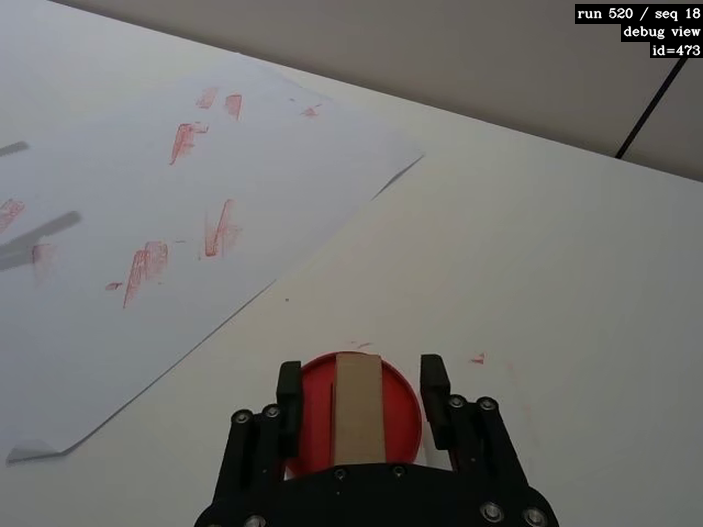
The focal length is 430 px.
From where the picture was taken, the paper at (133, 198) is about 28.2cm away.
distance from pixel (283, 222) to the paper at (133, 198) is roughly 10.1cm
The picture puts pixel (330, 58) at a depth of 39.6cm.
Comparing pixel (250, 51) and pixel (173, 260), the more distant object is pixel (250, 51).
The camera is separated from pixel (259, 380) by 21.4cm.
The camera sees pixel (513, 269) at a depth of 27.1cm.
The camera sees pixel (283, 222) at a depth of 28.0cm.
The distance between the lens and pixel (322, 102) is 36.1cm.
